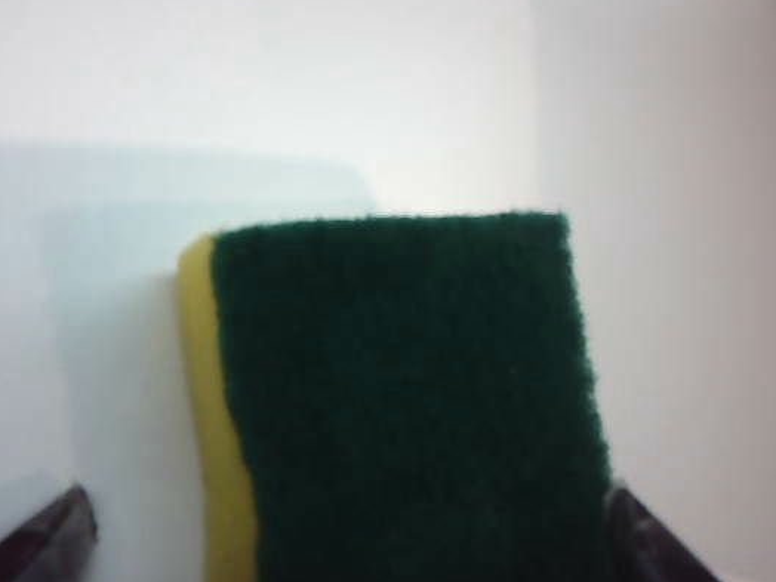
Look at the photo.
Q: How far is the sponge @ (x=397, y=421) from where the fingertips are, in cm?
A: about 1.5 centimetres
